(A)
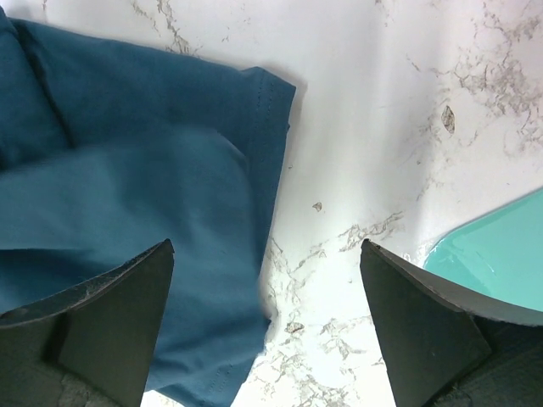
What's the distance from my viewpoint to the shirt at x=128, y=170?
8.0 inches

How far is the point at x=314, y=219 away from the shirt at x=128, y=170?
4.6 inches

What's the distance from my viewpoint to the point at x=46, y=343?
2.6 inches

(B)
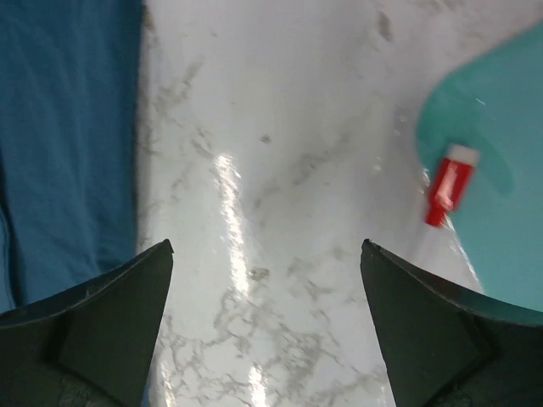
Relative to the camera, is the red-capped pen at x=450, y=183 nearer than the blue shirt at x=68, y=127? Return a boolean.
True

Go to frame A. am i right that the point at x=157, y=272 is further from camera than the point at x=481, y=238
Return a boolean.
False

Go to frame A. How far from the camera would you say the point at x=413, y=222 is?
7.2 inches

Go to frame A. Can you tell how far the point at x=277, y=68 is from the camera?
7.1 inches

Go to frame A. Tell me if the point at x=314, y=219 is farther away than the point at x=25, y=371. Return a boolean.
True

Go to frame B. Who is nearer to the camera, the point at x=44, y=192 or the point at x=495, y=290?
The point at x=495, y=290

